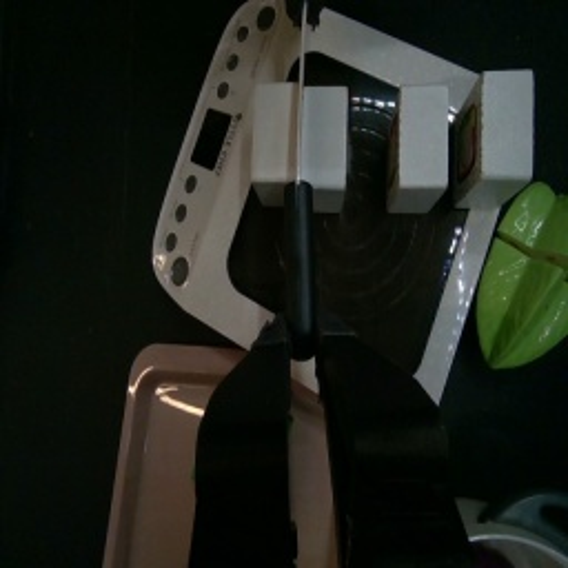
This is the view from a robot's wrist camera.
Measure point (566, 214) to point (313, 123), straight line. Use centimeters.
About 13 cm.
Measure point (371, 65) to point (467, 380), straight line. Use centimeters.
About 15 cm.
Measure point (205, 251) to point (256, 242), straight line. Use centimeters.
About 3 cm.
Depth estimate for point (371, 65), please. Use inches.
Maybe 8 in.
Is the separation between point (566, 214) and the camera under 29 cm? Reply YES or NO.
YES.
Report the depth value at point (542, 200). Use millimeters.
Close to 179 mm.
